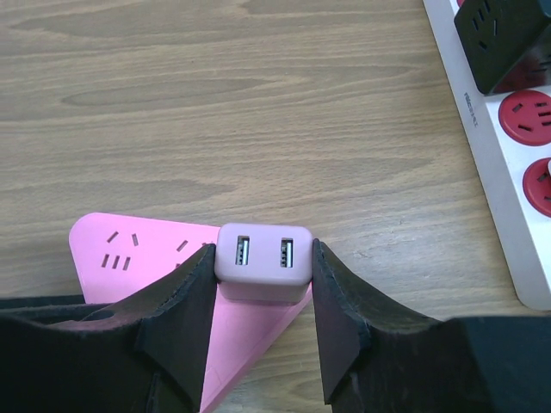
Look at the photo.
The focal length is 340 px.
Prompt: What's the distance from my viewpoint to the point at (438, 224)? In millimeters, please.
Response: 219 mm.

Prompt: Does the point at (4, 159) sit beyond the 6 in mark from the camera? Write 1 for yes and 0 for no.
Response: 1

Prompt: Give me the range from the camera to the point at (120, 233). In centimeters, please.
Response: 19.3 cm.

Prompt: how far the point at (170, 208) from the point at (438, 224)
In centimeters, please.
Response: 17.8 cm.

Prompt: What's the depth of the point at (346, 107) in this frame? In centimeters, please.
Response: 24.1 cm.

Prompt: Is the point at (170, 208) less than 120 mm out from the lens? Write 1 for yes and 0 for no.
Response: 0

